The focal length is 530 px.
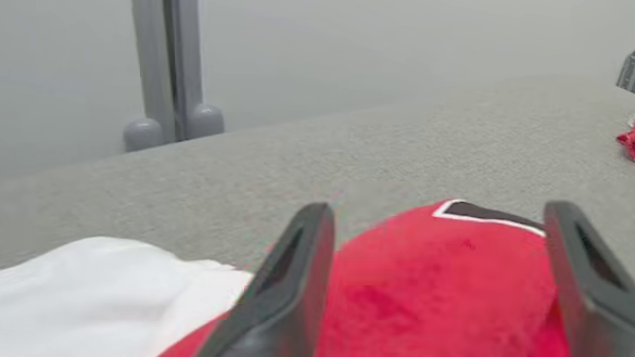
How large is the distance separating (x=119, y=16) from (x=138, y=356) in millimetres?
466

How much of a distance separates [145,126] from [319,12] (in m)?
0.248

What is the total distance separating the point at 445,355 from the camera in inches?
5.02

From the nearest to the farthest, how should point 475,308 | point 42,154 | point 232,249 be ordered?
point 475,308
point 232,249
point 42,154

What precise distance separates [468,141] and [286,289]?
336 millimetres

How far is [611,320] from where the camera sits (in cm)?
6.8

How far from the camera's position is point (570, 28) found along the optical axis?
95.6 cm

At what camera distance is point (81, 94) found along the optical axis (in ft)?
2.012

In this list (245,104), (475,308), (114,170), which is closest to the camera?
(475,308)

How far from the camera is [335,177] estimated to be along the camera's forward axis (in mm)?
342

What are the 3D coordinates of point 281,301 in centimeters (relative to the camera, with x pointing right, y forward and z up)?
(-0.5, 8.2, -1.8)

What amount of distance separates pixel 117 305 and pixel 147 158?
161mm

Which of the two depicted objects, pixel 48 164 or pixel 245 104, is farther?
pixel 245 104

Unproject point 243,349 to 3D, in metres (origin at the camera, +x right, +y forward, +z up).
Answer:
(-0.009, 0.075, -0.023)

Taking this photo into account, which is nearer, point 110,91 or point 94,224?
point 94,224

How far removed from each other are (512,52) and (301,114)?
0.419 meters

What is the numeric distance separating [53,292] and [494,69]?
828 millimetres

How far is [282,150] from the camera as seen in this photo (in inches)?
14.77

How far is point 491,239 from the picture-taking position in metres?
0.150

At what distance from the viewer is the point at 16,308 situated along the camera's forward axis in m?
0.233

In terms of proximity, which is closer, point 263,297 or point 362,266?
point 263,297

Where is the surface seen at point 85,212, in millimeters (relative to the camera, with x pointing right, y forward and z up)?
(-117, 313, -18)

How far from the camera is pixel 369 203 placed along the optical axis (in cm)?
31.7
